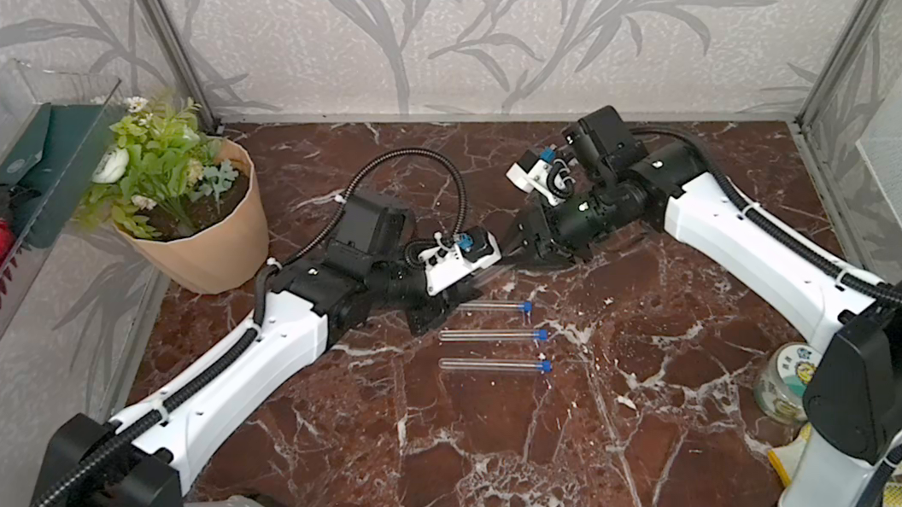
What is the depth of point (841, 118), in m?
1.18
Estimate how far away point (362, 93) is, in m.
1.23
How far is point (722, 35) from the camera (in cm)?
113.0
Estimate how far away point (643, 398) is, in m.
0.89
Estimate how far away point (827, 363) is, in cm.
47.7
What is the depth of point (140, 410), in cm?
44.7
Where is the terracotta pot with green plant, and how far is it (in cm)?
(181, 194), 87.9 cm
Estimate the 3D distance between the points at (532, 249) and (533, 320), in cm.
28.9
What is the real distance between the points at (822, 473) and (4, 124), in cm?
96.0
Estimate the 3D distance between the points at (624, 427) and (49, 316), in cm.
78.8
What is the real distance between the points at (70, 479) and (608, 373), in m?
0.68
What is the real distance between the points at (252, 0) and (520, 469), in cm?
84.7
